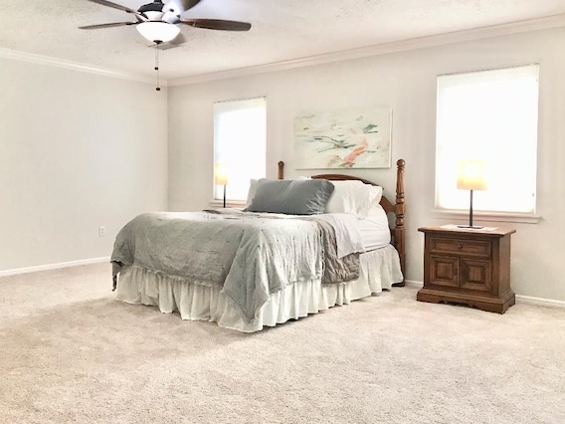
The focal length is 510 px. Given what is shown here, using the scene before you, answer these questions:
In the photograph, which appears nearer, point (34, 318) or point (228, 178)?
point (34, 318)

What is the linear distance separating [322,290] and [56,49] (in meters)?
3.84

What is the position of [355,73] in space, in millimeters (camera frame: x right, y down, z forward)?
(783, -1487, 5459)

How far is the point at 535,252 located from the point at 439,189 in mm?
1021

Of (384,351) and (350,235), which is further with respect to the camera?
(350,235)

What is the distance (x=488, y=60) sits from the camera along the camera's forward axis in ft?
15.1

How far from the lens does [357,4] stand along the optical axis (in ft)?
12.9

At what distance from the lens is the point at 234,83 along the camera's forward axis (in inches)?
257

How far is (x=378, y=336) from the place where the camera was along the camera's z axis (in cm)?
342

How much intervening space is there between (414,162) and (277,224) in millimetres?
1996

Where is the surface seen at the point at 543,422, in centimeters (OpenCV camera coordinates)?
(112, 90, 222)

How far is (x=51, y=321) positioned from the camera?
3680 mm

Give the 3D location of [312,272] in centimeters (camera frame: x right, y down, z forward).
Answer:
(23, 46, 393)

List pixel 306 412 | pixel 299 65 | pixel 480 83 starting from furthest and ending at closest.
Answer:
pixel 299 65
pixel 480 83
pixel 306 412

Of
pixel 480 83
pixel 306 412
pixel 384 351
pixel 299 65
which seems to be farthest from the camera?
pixel 299 65

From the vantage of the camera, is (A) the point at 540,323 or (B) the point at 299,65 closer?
(A) the point at 540,323

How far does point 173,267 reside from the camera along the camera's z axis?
153 inches

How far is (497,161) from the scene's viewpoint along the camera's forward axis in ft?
15.0

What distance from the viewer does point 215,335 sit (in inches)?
134

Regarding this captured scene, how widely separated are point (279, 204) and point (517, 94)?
232cm

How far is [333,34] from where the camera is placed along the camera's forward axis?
4.78 meters

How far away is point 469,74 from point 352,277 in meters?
2.18

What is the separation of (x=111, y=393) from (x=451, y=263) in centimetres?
293
